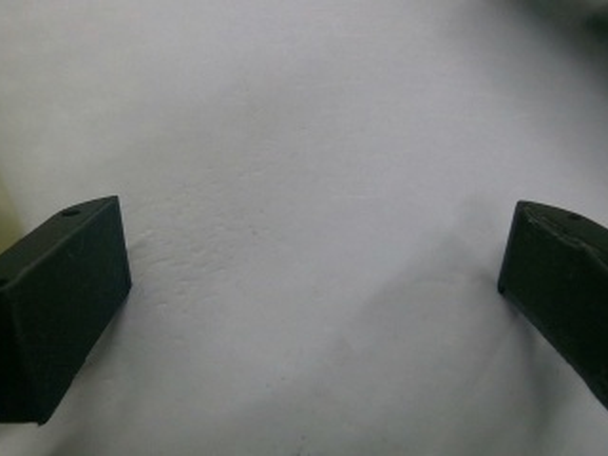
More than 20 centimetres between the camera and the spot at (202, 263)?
Nope.
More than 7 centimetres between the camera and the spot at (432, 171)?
Yep.
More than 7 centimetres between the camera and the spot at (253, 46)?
Yep.
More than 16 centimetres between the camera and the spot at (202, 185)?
Nope.
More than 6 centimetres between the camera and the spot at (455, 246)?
Yep.
